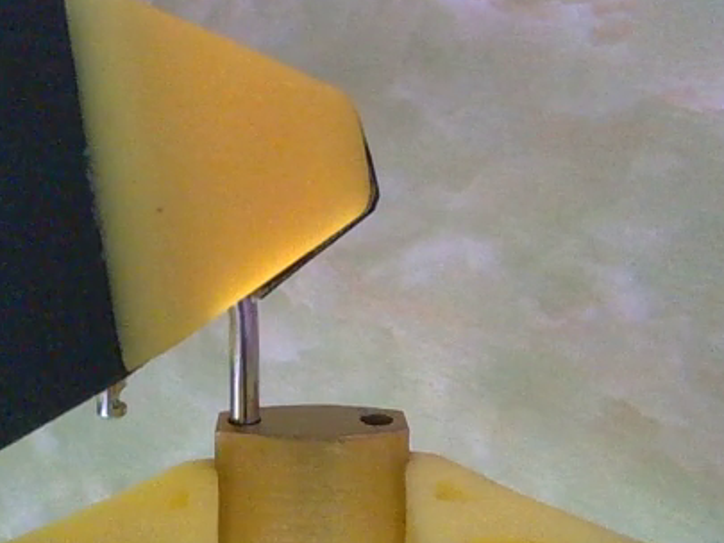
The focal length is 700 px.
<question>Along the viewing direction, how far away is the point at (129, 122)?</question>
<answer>0.060 metres</answer>
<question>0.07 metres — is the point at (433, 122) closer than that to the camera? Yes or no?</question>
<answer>no</answer>
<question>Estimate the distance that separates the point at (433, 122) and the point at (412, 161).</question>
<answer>0.010 metres</answer>
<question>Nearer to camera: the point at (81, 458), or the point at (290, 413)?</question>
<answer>the point at (290, 413)</answer>
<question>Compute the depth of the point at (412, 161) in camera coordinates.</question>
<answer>0.152 metres</answer>
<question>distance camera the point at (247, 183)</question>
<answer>0.070 metres</answer>
